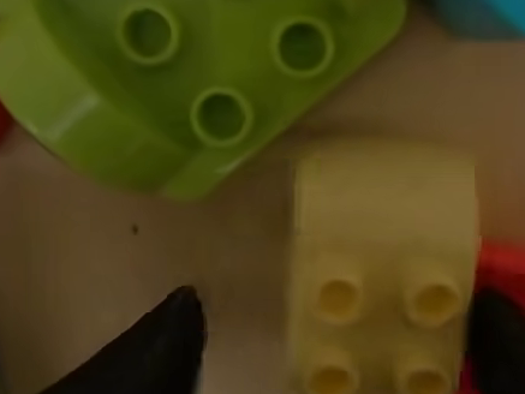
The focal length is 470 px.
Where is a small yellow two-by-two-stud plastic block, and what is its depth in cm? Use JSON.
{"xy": [382, 212], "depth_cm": 7.9}
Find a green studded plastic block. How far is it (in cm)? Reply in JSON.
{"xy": [182, 6], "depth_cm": 7.1}
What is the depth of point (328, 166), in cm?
8.4
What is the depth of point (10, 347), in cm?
10.6
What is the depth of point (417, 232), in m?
0.079
